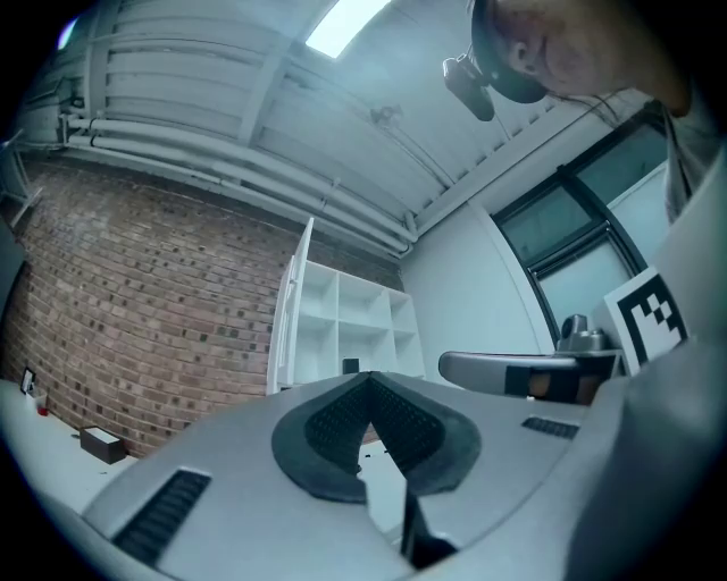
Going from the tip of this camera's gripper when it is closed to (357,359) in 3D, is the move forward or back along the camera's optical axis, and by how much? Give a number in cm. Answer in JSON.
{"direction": "forward", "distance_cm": 83.8}

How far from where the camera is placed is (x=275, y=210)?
1.293m

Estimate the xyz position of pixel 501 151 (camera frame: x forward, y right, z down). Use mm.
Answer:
(1067, 1247, -1270)

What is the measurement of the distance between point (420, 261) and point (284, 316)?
4.981 feet

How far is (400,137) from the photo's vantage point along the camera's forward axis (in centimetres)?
111.1

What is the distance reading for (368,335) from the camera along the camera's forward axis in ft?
3.920

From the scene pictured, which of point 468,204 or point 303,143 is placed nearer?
point 303,143

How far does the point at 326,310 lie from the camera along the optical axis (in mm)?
1025

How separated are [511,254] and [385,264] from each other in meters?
1.241

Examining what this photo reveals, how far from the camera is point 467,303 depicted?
4.189ft

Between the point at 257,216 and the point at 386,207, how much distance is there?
127.0 centimetres

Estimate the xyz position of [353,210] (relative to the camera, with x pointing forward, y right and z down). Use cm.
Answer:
(148.9, -10.9, -72.4)

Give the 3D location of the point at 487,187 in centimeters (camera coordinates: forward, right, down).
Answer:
(128.0, 115.3, -96.1)

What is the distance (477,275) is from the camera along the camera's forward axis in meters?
1.258

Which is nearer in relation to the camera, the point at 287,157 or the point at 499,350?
the point at 499,350

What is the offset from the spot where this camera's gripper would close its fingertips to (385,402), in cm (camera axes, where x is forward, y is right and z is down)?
(-2.2, 0.3, 1.2)

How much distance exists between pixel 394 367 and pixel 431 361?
23.81 inches

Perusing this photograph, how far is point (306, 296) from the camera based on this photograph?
108.5 centimetres

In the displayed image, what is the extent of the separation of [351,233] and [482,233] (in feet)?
3.854

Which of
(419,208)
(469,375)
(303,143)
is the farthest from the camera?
(419,208)

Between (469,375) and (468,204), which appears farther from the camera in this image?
(468,204)

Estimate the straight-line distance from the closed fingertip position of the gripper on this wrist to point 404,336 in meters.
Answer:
1.238

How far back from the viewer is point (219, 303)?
0.803m

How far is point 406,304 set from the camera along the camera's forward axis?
1.401 metres

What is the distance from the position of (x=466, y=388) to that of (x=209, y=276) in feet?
4.054

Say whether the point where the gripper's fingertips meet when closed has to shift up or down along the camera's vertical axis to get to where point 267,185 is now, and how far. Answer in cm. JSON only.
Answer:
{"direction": "up", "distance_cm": 81.0}

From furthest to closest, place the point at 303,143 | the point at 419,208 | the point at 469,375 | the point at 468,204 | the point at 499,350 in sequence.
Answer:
the point at 419,208 → the point at 468,204 → the point at 303,143 → the point at 499,350 → the point at 469,375
